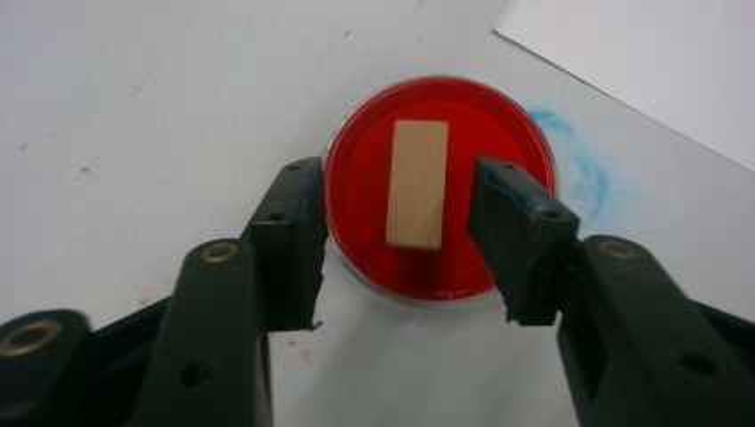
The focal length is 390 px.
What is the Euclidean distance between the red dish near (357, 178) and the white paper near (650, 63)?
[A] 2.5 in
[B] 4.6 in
B
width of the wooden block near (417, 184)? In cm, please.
1.4 cm
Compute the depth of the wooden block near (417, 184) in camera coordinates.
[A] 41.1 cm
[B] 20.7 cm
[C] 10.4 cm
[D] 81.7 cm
C
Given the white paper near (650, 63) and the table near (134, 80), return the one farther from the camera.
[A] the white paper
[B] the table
B
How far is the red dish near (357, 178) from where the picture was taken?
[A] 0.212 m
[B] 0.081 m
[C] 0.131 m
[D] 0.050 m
C
